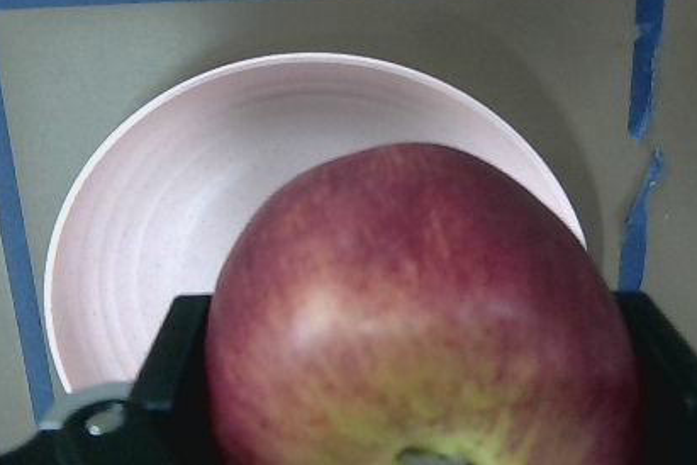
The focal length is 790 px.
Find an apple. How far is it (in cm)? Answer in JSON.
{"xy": [423, 375], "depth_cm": 11.1}
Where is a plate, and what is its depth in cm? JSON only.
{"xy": [155, 211], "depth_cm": 29.6}
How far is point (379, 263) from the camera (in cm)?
11.7
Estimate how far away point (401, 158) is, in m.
0.139
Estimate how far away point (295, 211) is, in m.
0.133
